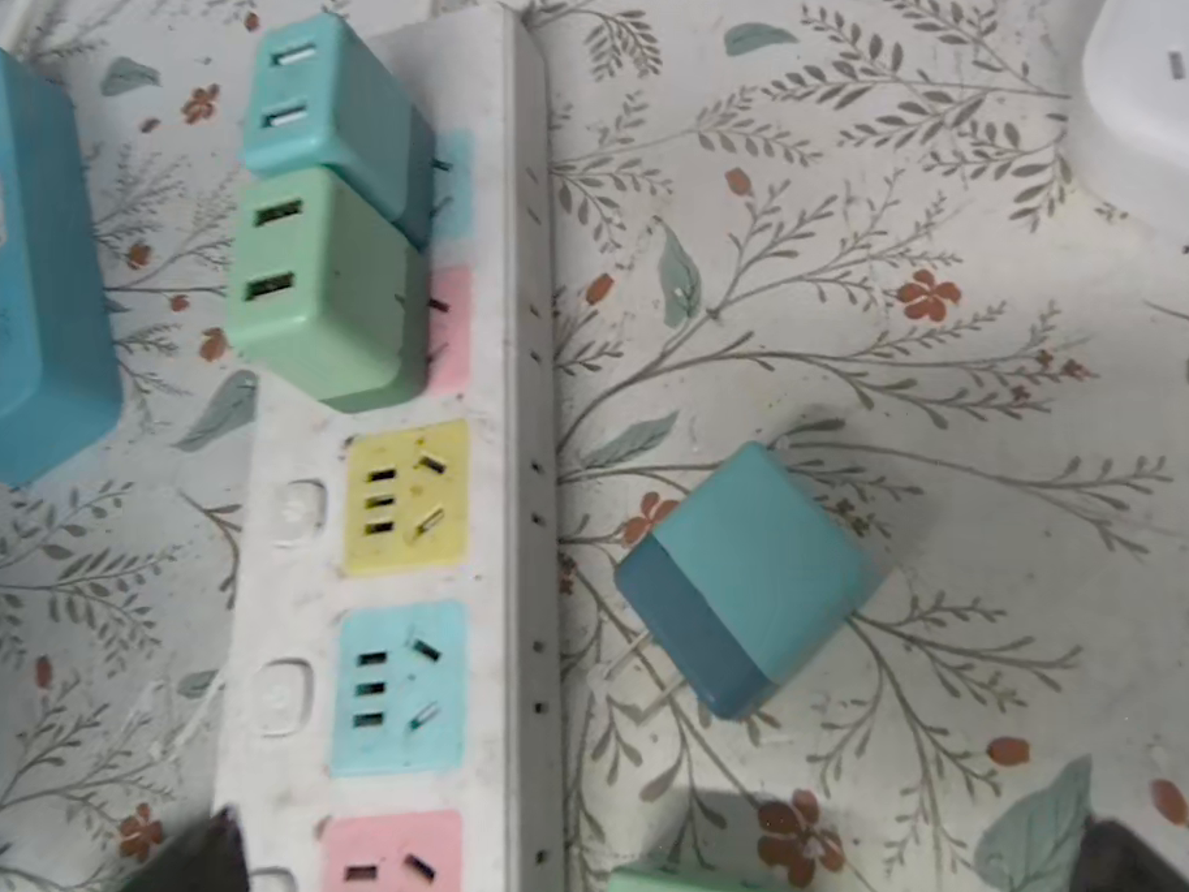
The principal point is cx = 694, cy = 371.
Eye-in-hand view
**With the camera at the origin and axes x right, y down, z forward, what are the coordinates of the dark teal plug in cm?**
1.8, 4.2, 19.2

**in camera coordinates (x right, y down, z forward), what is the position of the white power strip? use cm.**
-6.2, 4.2, 21.3

